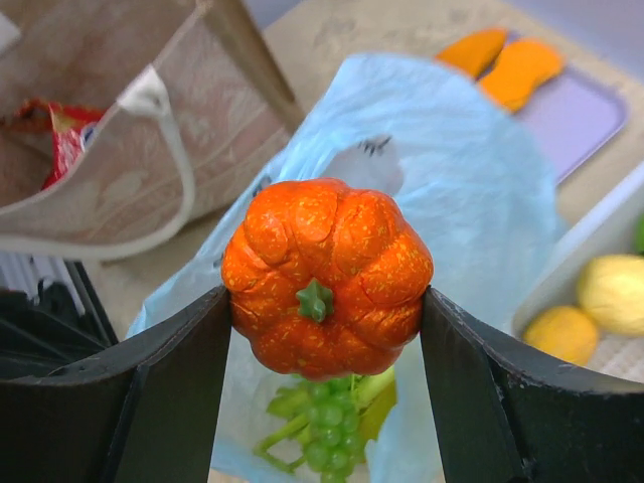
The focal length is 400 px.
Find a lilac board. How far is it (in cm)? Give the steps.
Pixel: (574, 113)
Edges: (542, 86), (597, 149)
Size in the image = sqrt((597 - 542)**2 + (149 - 86)**2) = 84 px
Real size ~ 10.3 cm
Depth = focal length * real size / size in the image = 400 * 10.3 / 84 = 49.0 cm
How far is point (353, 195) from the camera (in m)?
0.134
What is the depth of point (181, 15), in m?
0.433
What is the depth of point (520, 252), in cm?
25.5
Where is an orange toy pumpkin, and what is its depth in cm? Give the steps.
Pixel: (327, 271)
Edges: (225, 256), (420, 303)
Size in the image = sqrt((420 - 225)**2 + (303 - 256)**2) = 201 px
Real size ~ 6.8 cm
Depth = focal length * real size / size in the image = 400 * 6.8 / 201 = 13.5 cm
